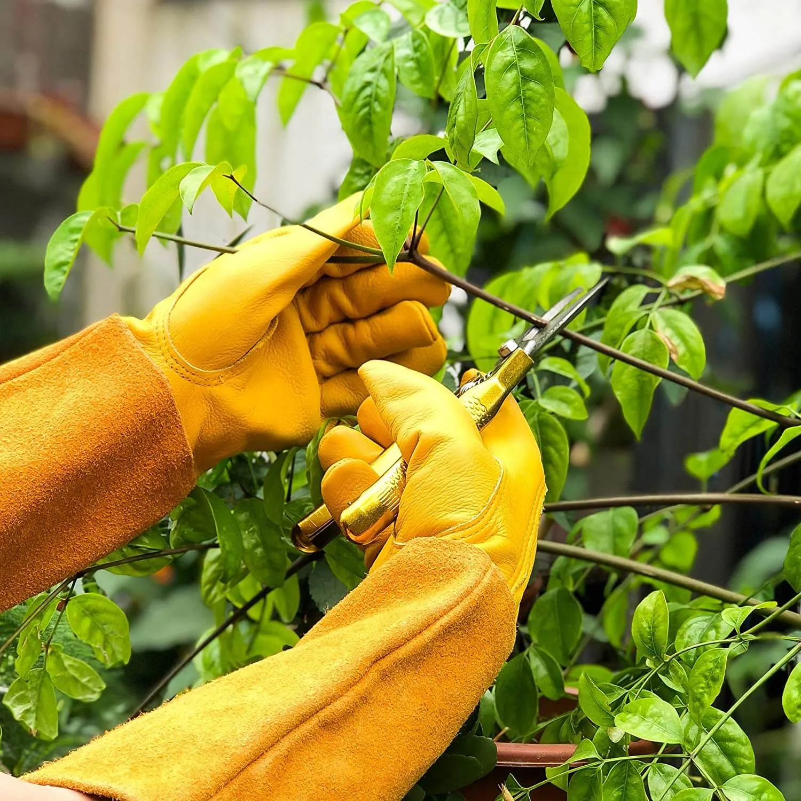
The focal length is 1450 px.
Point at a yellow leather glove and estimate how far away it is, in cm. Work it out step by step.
Location: (287, 336)
Endpoints: (171, 387), (438, 279)
Size in pixels = sqrt((438 - 171)^2 + (387 - 279)^2) = 288 px
Physical size ≈ 17.6 cm
Distance = focal length * physical size / size in pixels = 1450 * 17.6 / 288 = 88.6 cm
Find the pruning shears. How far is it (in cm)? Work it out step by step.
Location: (477, 407)
Endpoints: (304, 551), (605, 280)
Size in pixels = sqrt((605 - 304)^2 + (551 - 280)^2) = 405 px
Physical size ≈ 23.2 cm
Distance = focal length * physical size / size in pixels = 1450 * 23.2 / 405 = 83.1 cm
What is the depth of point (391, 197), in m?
0.754
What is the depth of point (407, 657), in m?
0.729
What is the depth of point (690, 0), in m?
0.777
